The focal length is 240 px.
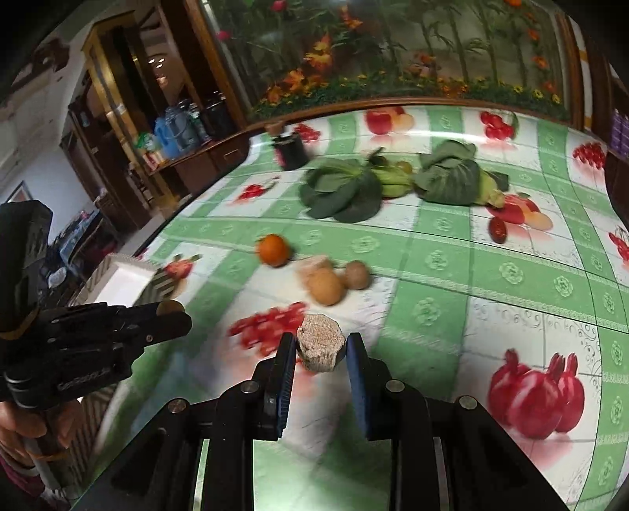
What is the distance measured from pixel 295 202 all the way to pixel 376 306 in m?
0.201

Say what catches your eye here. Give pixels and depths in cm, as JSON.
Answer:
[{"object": "beige rough-cut chunk", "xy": [319, 347], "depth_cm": 11.3}, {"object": "red date", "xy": [497, 230], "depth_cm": 17.3}]

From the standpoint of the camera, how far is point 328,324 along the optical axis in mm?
121

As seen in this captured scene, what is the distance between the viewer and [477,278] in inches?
6.43

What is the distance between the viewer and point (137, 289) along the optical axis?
28.6cm

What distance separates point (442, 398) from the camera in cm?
11.9

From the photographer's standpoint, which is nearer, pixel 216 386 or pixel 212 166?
pixel 216 386

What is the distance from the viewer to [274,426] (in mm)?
67

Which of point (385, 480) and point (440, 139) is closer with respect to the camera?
point (385, 480)

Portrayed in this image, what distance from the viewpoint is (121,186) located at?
2.572m

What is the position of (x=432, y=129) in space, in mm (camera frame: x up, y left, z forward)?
(253, -196, 317)

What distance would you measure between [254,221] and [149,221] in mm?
3917

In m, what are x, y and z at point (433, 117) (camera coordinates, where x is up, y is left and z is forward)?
(0.271, -0.195, 0.303)

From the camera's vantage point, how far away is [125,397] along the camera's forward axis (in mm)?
173

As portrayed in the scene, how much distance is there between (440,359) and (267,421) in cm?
11.7

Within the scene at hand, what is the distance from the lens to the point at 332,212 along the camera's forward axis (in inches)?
10.41

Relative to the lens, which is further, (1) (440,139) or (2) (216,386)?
(1) (440,139)

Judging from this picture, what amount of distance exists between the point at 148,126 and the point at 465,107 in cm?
223.1
